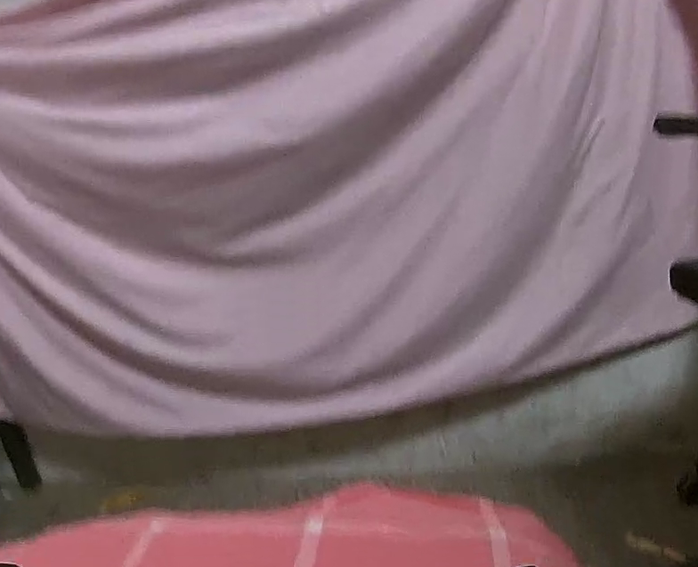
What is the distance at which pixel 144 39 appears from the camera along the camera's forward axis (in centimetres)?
89.9

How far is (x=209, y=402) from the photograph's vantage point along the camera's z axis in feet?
3.438

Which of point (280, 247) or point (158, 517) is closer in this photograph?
point (158, 517)

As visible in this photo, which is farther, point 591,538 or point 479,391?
point 479,391

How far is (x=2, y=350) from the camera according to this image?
3.392 feet

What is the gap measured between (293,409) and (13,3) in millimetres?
1104

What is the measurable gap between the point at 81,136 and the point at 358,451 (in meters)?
0.860

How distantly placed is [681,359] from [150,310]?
1.073 m

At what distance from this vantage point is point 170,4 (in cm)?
88.3

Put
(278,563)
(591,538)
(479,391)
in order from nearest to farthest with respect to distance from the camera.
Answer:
(278,563) → (591,538) → (479,391)

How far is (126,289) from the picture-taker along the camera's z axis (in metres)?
1.003

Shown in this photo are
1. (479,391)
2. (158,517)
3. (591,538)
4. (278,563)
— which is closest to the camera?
(278,563)

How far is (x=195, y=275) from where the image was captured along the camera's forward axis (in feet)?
3.283

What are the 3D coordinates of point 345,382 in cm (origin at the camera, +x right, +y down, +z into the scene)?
(-0.5, 18.5, 101.8)

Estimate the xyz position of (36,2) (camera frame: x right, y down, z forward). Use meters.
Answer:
(-0.599, -0.636, 0.903)

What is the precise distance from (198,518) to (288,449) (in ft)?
2.844

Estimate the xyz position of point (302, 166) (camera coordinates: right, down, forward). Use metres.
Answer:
(-0.075, -0.206, 0.938)

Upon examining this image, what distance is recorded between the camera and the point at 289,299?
3.269ft

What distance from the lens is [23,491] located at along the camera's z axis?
1229 mm

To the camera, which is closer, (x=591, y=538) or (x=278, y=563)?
(x=278, y=563)

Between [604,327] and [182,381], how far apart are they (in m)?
0.834

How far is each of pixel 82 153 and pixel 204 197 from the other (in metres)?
0.263

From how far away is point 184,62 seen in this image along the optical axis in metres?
0.903
